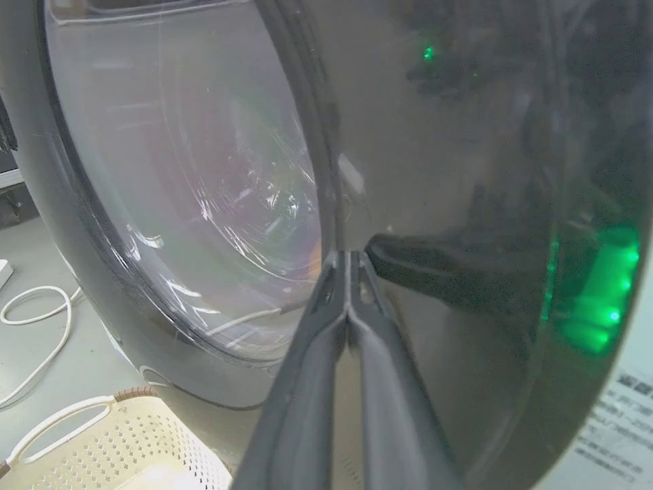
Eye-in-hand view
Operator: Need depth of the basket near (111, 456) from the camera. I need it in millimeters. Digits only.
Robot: 450
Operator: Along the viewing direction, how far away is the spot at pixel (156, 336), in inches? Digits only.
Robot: 12.2
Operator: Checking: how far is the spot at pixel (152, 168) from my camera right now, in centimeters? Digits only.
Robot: 28.7
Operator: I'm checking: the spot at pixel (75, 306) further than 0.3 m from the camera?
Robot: Yes.
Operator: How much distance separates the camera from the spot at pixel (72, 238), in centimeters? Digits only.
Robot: 32.9
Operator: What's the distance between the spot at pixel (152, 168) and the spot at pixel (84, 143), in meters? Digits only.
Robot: 0.073
